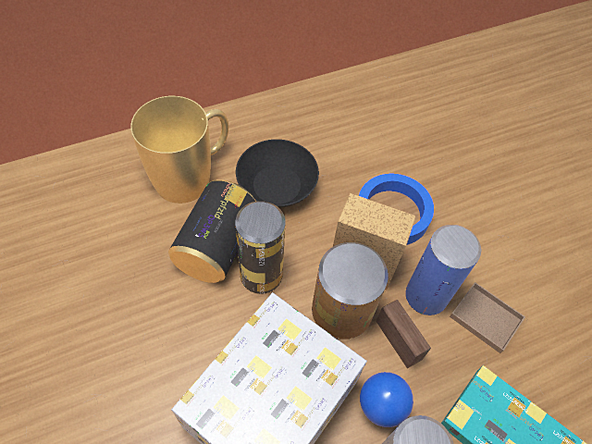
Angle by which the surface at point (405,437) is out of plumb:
89 degrees
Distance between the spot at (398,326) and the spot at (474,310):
12.2 centimetres
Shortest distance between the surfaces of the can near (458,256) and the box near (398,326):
2.6 centimetres
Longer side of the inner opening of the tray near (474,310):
6.8 centimetres
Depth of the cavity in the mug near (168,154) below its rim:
11.1 centimetres
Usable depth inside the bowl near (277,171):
3.0 centimetres
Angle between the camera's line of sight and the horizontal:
58 degrees
